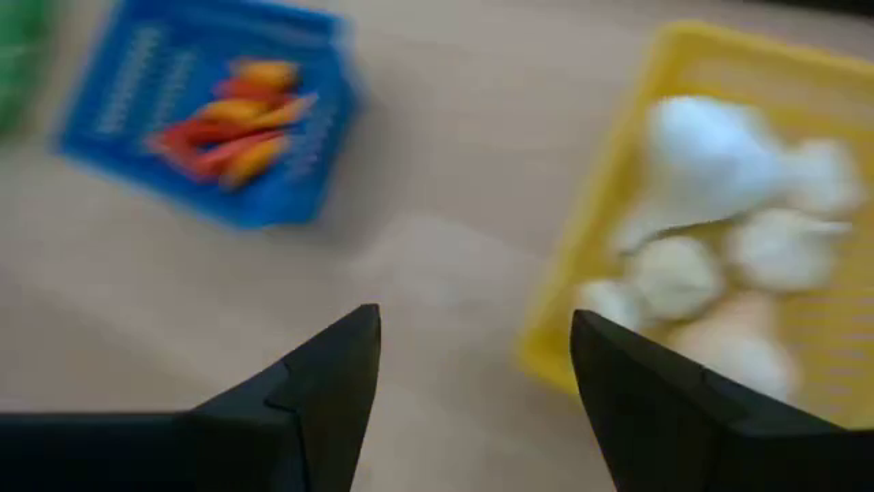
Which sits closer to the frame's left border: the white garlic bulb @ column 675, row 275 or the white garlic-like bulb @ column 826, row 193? the white garlic bulb
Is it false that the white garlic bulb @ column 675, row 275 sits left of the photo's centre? yes
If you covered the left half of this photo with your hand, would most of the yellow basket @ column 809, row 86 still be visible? yes
